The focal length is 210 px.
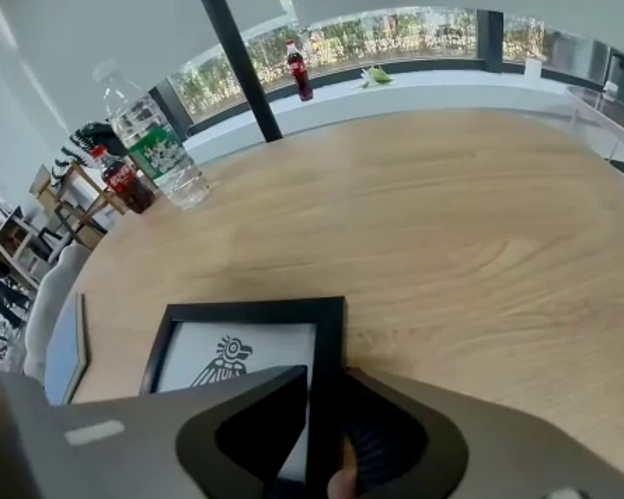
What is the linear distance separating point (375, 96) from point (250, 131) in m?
0.523

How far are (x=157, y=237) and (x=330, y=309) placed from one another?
28.4cm

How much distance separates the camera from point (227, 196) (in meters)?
0.268

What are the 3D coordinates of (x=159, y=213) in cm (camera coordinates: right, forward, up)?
(-26.5, 32.6, 6.5)

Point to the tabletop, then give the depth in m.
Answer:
(480,231), 0.128 m

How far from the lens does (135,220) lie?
1.191ft

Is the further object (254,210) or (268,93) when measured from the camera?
(268,93)

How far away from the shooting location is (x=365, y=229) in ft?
0.531

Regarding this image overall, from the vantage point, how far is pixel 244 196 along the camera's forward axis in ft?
0.826

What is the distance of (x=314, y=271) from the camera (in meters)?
0.152

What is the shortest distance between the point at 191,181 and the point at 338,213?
21.3 centimetres

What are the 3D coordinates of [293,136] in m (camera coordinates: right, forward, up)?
(-0.032, 0.331, 0.187)

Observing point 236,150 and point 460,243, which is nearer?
point 460,243

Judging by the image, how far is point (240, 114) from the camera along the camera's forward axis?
1028 millimetres

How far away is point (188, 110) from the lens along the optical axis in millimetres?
1077

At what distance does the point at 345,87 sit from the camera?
2.537 feet

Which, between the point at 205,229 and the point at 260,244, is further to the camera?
the point at 205,229

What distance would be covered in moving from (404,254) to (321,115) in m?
0.817
